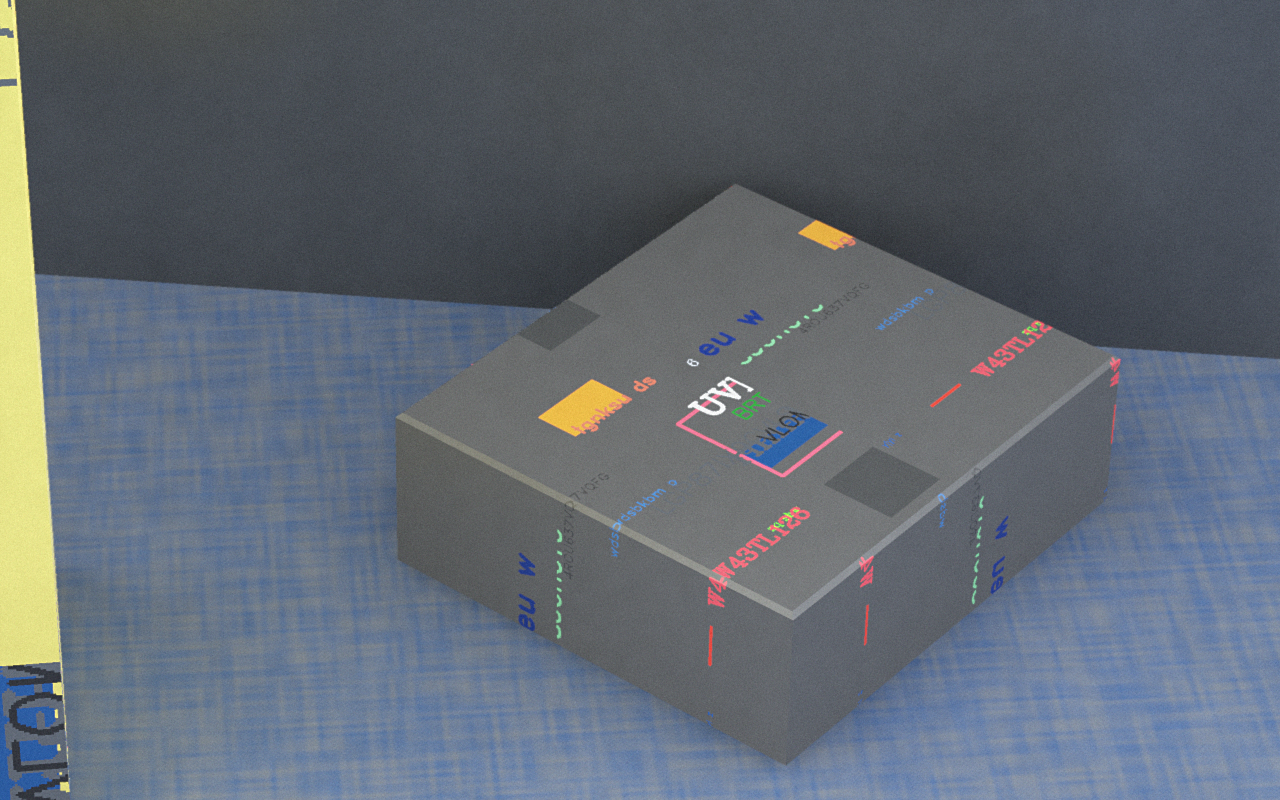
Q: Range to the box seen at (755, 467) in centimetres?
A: 69.0
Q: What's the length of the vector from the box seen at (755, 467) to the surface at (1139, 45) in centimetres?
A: 10.2
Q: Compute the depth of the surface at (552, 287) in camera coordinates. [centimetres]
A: 77.2
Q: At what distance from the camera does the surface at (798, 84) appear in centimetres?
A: 74.3
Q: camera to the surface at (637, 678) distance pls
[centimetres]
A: 69.1
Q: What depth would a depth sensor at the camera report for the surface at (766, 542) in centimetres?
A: 67.5
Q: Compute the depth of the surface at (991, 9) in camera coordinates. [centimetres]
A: 73.1
